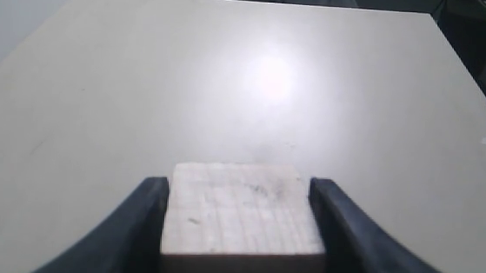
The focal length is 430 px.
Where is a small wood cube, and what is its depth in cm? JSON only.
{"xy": [243, 251], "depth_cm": 8.4}
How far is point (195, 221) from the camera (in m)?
0.098
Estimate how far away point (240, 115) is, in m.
0.547
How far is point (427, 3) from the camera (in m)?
2.067
